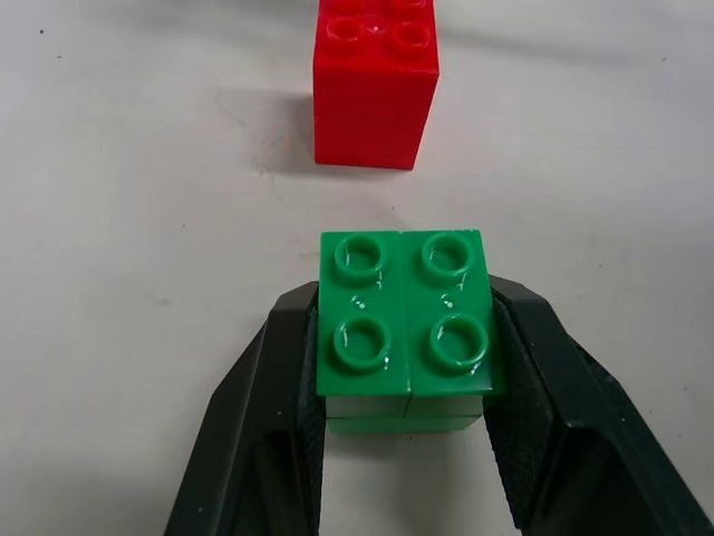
additional distance pixel (384, 27) beyond pixel (324, 365) - 32 mm.
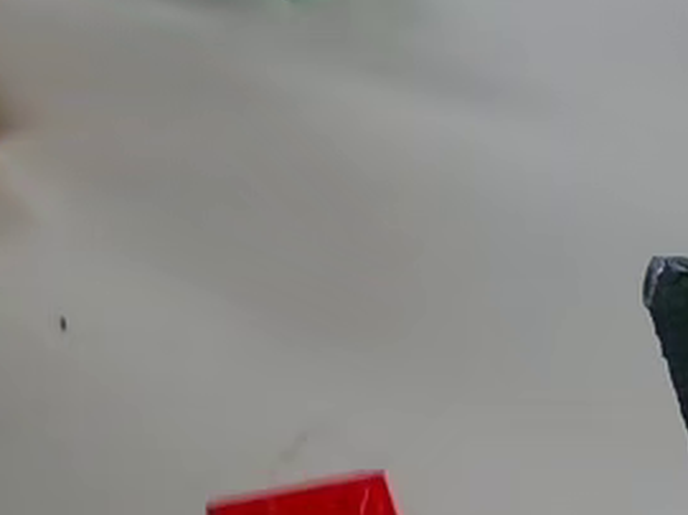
additional distance pixel (300, 59) beyond pixel (328, 495) - 121 mm.
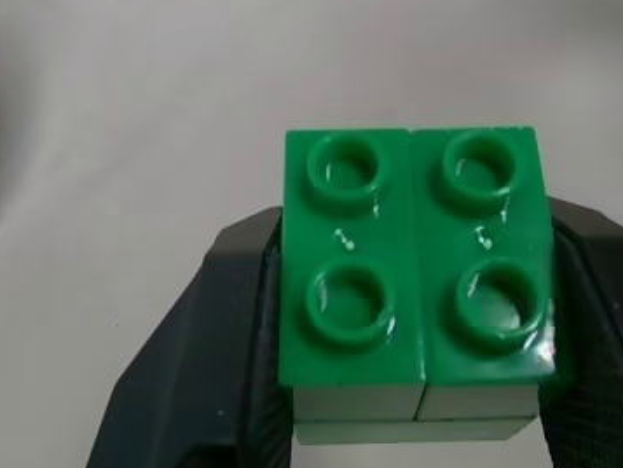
additional distance pixel (42, 196) beyond pixel (557, 238) - 170 mm.
